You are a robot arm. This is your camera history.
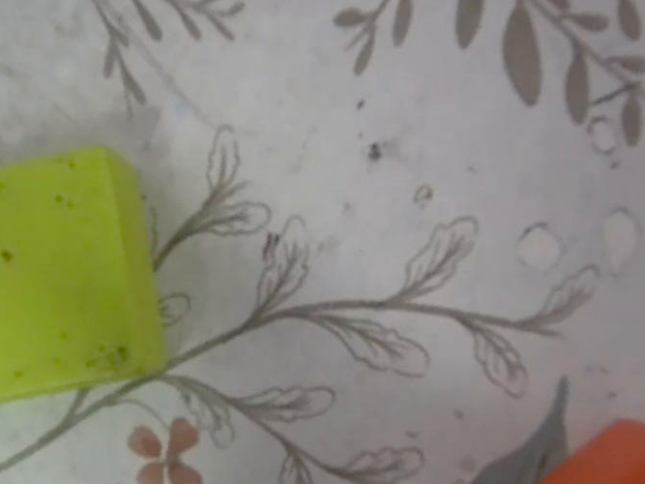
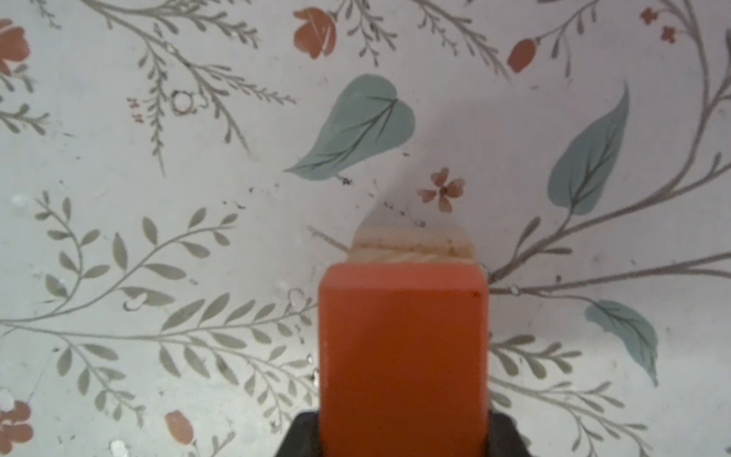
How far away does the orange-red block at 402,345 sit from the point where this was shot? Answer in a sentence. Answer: The depth is 8 cm.
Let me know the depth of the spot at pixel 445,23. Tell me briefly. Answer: Estimated at 11 cm.
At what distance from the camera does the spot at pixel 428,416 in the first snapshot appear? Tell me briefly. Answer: 10 cm from the camera.
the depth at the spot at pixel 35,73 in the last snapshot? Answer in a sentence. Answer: Its depth is about 12 cm.
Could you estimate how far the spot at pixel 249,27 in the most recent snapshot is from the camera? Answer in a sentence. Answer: The spot at pixel 249,27 in the most recent snapshot sits about 12 cm away.
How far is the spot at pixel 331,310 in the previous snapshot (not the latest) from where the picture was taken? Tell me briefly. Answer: Somewhere near 10 cm.
